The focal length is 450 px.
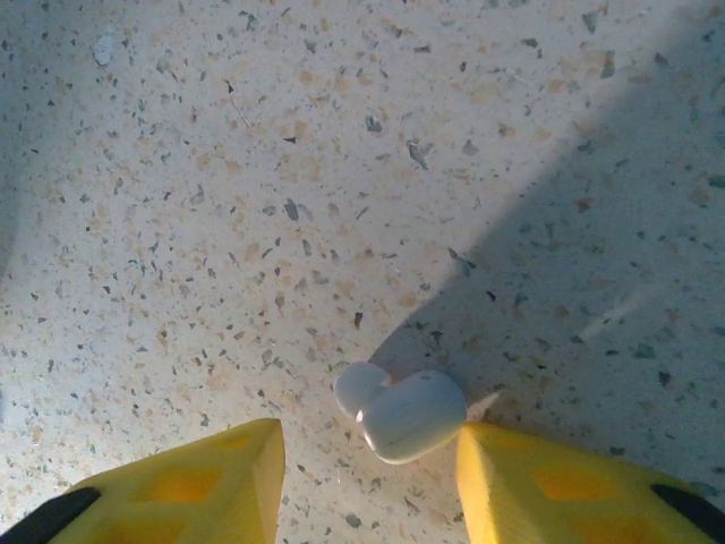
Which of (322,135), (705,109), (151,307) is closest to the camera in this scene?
(705,109)

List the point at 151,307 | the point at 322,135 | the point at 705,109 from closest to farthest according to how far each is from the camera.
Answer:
the point at 705,109 < the point at 322,135 < the point at 151,307

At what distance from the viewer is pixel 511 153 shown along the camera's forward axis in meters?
0.086

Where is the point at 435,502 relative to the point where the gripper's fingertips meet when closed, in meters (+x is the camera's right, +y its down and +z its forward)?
(0.014, 0.015, 0.004)

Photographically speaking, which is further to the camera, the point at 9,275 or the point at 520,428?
the point at 9,275

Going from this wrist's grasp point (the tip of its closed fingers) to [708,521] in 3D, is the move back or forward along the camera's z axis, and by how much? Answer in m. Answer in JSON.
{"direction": "back", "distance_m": 0.038}

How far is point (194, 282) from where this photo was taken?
4.51 inches

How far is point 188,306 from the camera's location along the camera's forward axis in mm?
116

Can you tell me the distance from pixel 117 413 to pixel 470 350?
104 millimetres

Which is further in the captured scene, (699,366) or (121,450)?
(121,450)

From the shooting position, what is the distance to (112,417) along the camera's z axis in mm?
129

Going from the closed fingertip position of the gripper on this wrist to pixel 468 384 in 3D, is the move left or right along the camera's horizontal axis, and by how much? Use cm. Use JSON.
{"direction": "right", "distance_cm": 2.0}

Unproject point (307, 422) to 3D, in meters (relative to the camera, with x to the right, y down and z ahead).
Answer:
(-0.014, 0.035, 0.106)

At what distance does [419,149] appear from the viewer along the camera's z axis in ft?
0.301

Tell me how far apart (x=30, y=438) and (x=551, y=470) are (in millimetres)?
158

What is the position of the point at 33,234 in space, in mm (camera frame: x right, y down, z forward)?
(-101, -13, 134)

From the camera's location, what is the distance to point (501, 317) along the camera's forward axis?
0.291 ft

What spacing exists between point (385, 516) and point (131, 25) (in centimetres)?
13.8

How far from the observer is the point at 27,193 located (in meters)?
0.134

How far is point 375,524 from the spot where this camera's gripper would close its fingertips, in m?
0.024

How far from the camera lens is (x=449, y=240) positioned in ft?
0.299

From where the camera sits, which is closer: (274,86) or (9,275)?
(274,86)

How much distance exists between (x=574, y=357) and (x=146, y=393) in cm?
11.0

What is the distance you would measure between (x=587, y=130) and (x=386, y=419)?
0.066 m

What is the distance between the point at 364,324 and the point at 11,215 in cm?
12.0

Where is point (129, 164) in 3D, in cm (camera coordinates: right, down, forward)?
(-6.3, -3.0, 11.9)

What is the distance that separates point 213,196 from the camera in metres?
0.110
